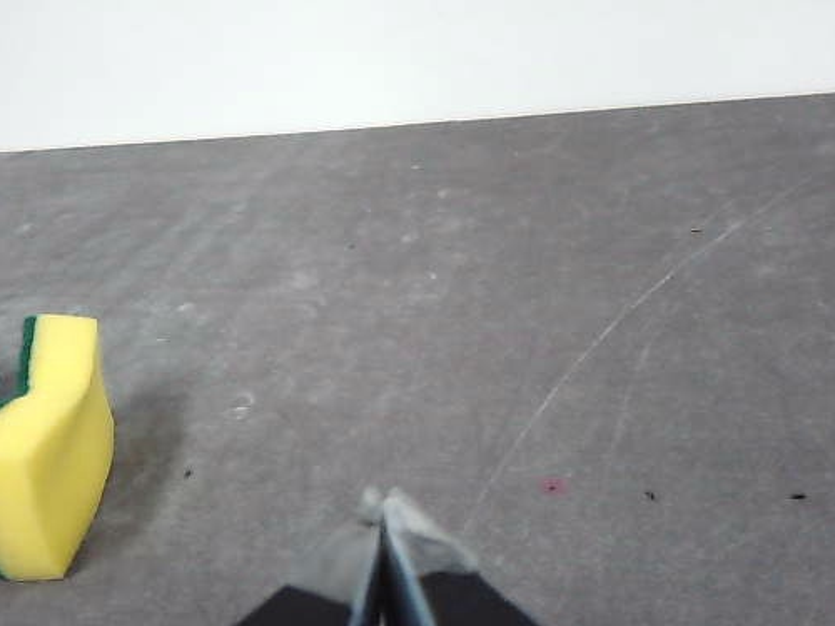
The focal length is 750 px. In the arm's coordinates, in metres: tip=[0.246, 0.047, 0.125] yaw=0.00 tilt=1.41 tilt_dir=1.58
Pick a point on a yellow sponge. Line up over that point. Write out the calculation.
Yellow sponge: pixel (39, 453)
Spot straight below the gripper: below the image
Offset right in the image ≈ -0.125 m
Offset up in the image ≈ 0.112 m
Image right, in the arm's axes = (cos(yaw), sin(yaw)) = (cos(0.00), sin(0.00)) = (1.000, 0.000)
Image up, in the arm's axes = (-sin(yaw), cos(yaw)) = (0.000, 1.000)
Move = offset right × image right + offset up × image up = -0.125 × (1.000, 0.000) + 0.112 × (0.000, 1.000) = (-0.125, 0.112) m
Goal = tip + move = (0.246, 0.047) + (-0.125, 0.112) = (0.121, 0.159) m
Length of the move = √((-0.125)² + 0.112²) = 0.168 m
Lined up to begin with (within 0.02 m)? 0.168 ≥ 0.02, so no
